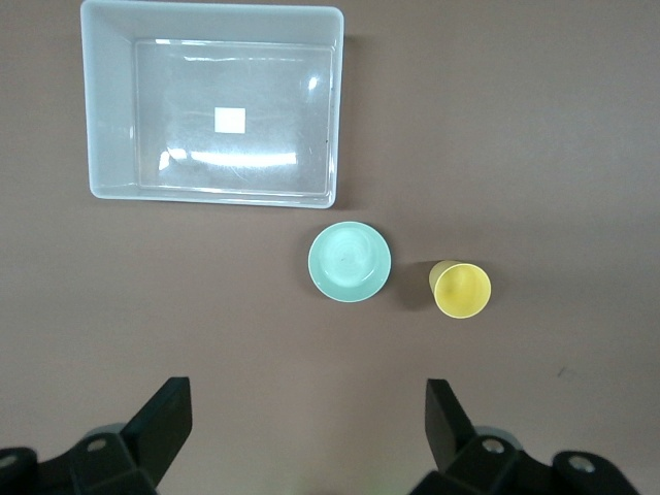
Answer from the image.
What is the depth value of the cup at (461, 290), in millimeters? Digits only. 602
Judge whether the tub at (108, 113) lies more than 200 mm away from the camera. Yes
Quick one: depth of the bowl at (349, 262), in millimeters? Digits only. 628
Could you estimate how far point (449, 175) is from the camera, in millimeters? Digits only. 602
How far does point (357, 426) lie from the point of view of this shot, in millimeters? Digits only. 674
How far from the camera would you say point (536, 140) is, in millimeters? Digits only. 590
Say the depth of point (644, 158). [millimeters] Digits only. 591
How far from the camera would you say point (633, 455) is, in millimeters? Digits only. 672
